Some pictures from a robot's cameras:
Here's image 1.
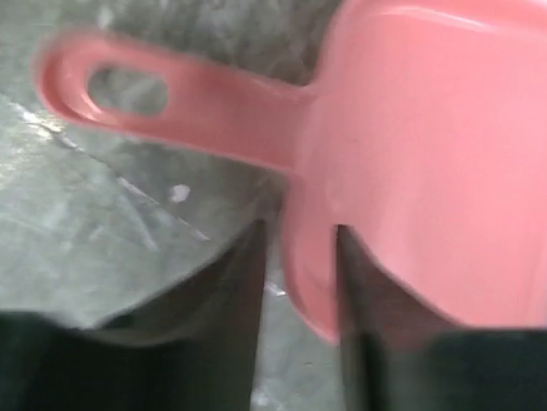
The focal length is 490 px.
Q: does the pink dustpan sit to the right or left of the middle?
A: right
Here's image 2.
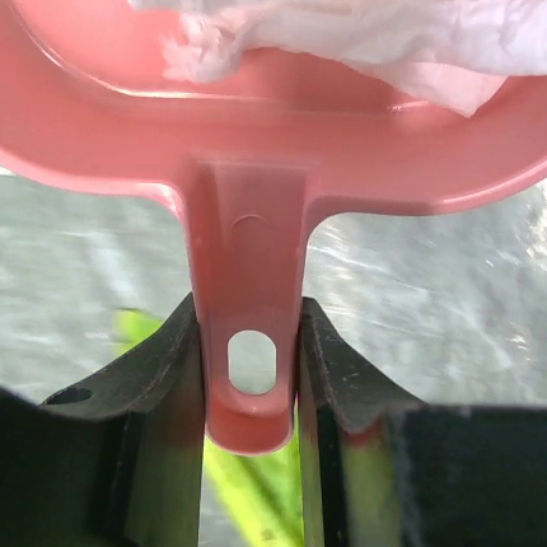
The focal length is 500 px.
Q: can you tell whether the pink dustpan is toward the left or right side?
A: left
